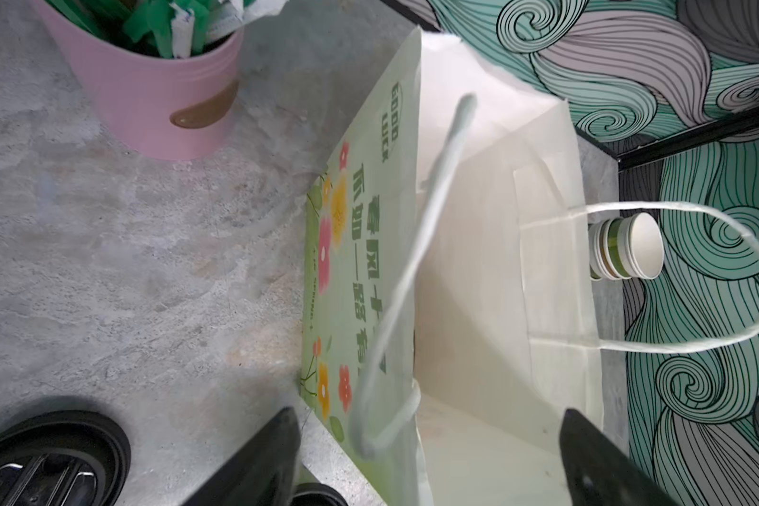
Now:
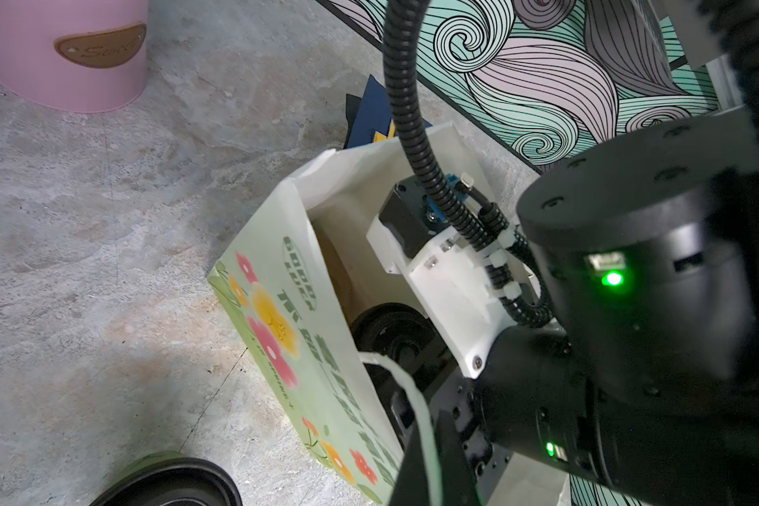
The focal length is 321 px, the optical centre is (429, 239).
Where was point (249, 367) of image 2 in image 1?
hidden
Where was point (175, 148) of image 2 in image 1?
[263, 181]
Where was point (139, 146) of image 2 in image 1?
[234, 184]
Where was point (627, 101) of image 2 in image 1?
[723, 70]
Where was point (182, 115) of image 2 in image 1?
[265, 147]
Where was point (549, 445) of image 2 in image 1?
moved
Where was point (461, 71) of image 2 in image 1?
[525, 51]
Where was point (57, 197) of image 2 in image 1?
[177, 241]
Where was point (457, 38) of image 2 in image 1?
[523, 18]
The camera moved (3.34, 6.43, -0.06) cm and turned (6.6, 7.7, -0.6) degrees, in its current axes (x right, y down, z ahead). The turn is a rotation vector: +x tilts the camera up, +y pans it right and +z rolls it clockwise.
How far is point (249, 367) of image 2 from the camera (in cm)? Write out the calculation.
Match in image 1: hidden, so can't triangulate
Depth by eye ≈ 32.4 cm
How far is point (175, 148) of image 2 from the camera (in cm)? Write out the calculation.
Match in image 1: (263, 181)
Lens distortion: small
Corrected for the turn = (263, 181) rotated by (-6.6, -7.7, 0.6) degrees = (207, 213)
Parallax in y = 213 - 148 = 65 px
Pixels from centre = 213 - 239 = -26 px
Depth = (focal length × move down - pixels from centre × move ahead) / parallax = (321 × 6.43 - (-26) × (-0.06)) / 65 = (2064.03 - 1.56) / 65 = 2062.47 / 65 = 31.7 cm
